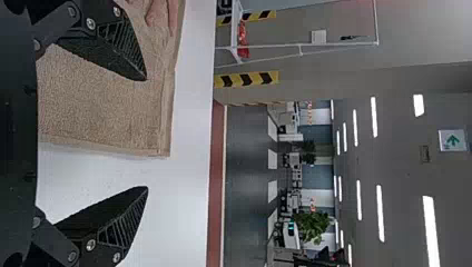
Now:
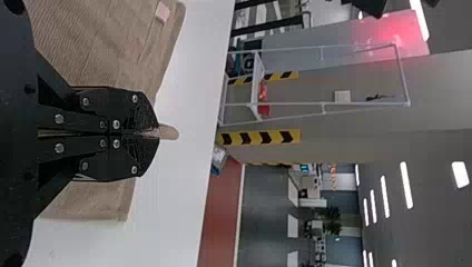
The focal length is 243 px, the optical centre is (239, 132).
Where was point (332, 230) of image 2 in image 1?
[307, 161]
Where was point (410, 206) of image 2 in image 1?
[375, 135]
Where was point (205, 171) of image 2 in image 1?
[208, 120]
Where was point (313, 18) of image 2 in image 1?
out of view
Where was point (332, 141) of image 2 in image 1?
[308, 81]
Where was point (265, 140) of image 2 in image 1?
[246, 82]
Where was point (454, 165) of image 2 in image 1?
[415, 97]
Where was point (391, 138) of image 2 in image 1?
[360, 76]
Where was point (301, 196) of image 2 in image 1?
[279, 132]
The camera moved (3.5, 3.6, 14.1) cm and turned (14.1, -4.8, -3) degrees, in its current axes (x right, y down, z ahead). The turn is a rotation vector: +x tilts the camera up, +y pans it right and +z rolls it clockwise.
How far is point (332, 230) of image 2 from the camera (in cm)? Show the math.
In image 1: (307, 161)
Lens distortion: small
Without the rotation = (307, 161) rotated by (-14.1, 4.8, 3) degrees = (332, 231)
Disparity in y = 231 − 230 = 1 px, too small to triangulate
Estimated depth ≈ 1268.7 cm
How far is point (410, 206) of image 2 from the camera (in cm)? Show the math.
In image 1: (375, 135)
Lens distortion: small
Without the rotation = (375, 135) rotated by (-14.1, 4.8, 3) degrees = (407, 207)
Disparity in x = 407 − 410 = -3 px, too small to triangulate
Estimated depth ≈ 526.3 cm
